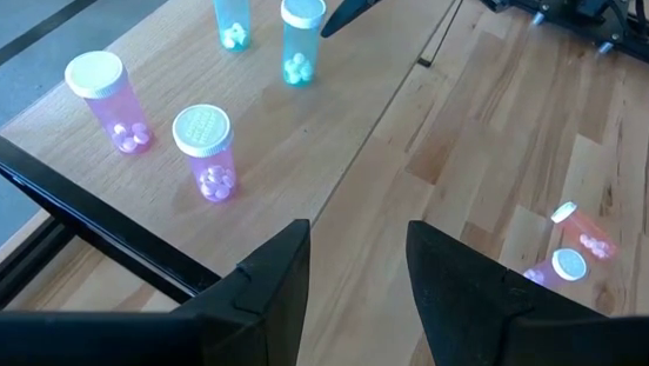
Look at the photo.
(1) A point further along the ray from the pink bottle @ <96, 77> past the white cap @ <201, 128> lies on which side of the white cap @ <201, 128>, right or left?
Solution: right
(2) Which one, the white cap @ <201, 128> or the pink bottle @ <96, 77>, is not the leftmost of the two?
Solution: the white cap
